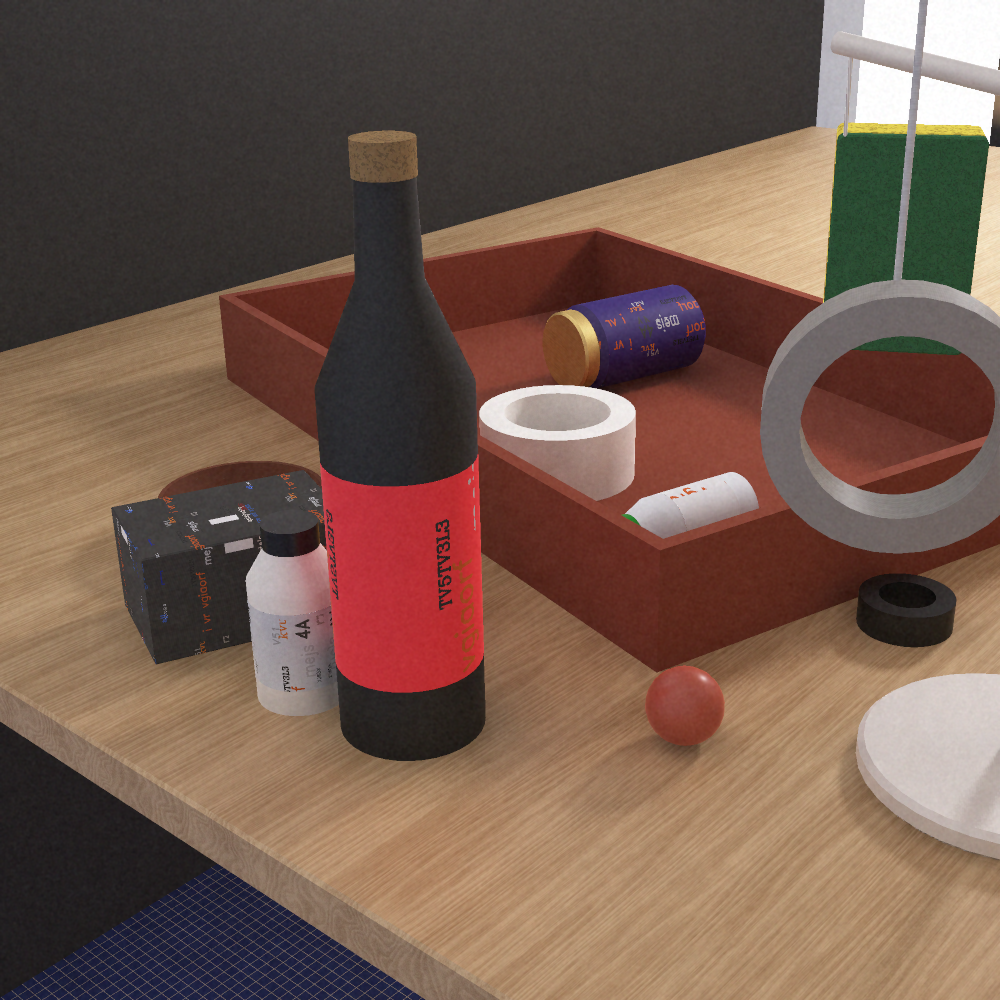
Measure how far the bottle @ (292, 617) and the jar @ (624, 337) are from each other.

approx. 518 mm

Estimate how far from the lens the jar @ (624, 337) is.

approx. 1171 mm

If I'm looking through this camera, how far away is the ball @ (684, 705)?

approx. 706 mm

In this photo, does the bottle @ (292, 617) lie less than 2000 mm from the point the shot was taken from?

yes

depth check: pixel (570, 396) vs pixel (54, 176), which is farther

pixel (54, 176)

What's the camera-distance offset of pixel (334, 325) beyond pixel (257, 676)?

approx. 519 mm

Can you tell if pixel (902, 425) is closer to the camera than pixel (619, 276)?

yes

